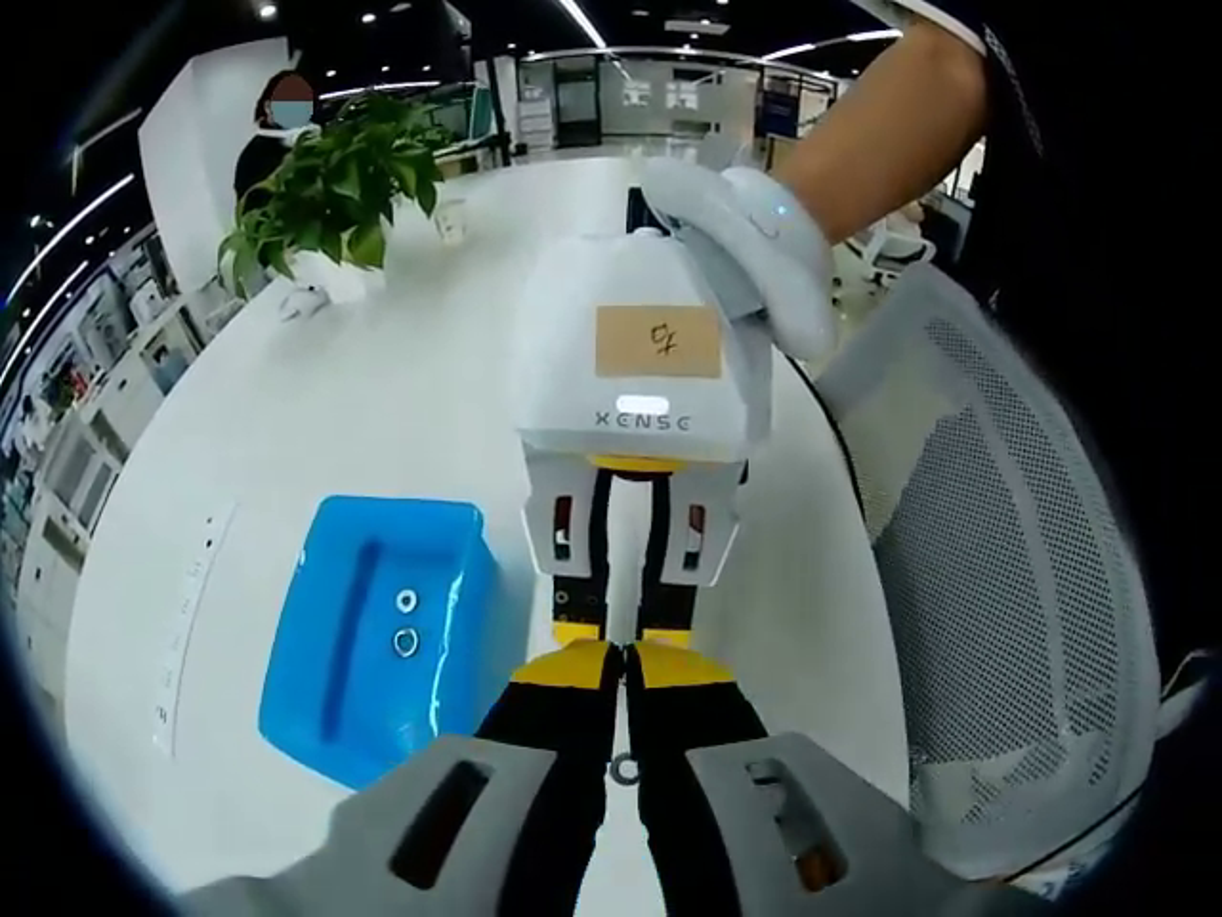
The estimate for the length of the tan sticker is 2.6 centimeters.
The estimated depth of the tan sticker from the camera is 8.2 centimeters.
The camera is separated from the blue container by 20.6 centimeters.
